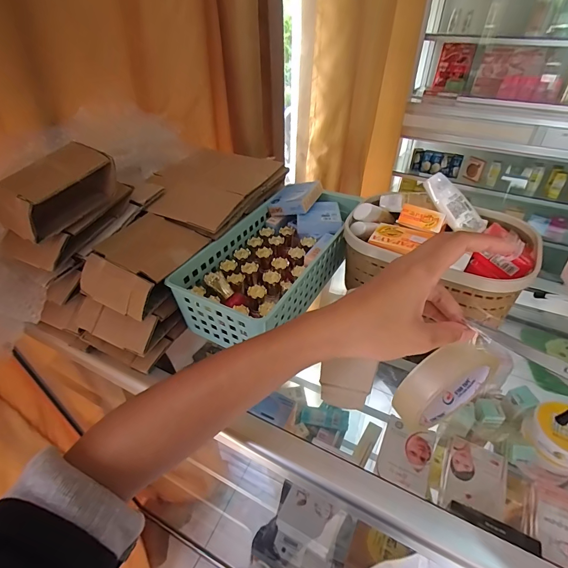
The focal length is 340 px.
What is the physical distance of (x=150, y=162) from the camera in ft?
1.819

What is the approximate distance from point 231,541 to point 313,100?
1361 mm

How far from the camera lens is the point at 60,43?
51.1cm

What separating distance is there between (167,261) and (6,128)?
1.133 ft

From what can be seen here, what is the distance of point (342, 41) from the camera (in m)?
0.869

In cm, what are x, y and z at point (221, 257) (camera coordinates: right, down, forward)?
(-8.3, -3.5, 45.1)

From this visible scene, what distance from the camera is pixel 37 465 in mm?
229

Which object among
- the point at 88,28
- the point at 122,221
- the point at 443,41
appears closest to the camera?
the point at 122,221

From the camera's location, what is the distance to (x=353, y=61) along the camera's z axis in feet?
3.055

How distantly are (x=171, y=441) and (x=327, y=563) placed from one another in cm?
110.3

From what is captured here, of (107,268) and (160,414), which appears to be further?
(107,268)

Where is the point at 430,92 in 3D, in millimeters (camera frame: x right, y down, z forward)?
(688, -898, 1595)

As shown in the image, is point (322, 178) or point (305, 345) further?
point (322, 178)

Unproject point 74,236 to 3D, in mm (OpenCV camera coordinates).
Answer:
(-236, -54, 383)

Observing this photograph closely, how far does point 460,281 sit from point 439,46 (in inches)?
68.26

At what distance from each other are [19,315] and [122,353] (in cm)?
16.8

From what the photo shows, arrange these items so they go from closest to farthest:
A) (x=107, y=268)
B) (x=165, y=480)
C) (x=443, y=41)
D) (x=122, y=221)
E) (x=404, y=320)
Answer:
(x=404, y=320)
(x=107, y=268)
(x=122, y=221)
(x=165, y=480)
(x=443, y=41)

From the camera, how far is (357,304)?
9.47 inches

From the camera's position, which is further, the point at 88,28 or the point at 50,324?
the point at 88,28

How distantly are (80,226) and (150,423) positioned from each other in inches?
10.00

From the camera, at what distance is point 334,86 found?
3.040 feet

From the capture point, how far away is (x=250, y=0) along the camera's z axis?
55.2 centimetres

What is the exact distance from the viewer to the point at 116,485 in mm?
246
